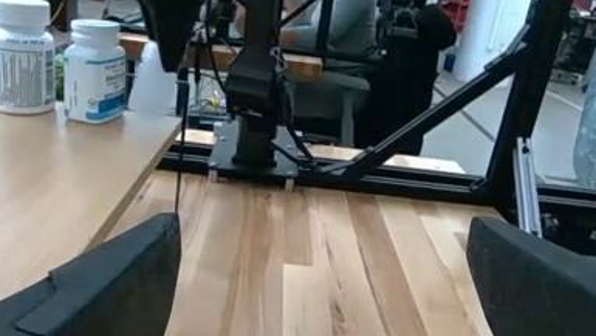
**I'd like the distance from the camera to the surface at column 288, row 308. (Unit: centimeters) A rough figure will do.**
47 centimeters or so.

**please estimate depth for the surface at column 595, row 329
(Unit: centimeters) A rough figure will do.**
About 7 centimeters.

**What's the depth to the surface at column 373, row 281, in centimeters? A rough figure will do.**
Depth: 54 centimeters.

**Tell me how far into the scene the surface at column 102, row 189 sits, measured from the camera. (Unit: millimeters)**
The surface at column 102, row 189 sits about 330 millimeters away.

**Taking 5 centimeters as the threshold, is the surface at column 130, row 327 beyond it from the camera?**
yes

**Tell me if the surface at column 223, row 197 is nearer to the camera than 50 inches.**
yes

